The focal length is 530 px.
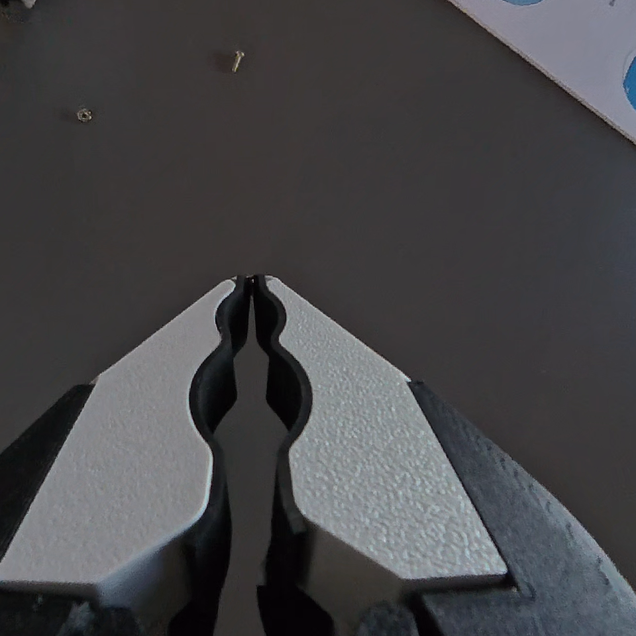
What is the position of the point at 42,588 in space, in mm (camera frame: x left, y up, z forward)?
(33, -32, 59)

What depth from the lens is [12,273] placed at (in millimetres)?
161

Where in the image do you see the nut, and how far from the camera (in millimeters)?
[81,114], 171 millimeters

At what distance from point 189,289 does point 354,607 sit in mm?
128

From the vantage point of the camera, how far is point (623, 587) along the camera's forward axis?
0.07 meters

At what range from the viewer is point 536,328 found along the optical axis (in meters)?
0.22

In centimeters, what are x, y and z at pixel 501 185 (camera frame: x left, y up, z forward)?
(-6.9, 5.1, 21.7)

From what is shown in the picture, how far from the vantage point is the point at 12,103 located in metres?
0.17

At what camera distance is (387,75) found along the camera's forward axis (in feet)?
0.68

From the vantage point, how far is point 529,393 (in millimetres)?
213

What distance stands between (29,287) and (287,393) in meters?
0.11

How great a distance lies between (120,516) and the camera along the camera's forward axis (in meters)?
0.07

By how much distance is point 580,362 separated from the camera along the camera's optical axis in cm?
22.1

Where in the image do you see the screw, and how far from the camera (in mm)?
[236, 62], 188 mm

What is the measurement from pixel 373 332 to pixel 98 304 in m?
0.10
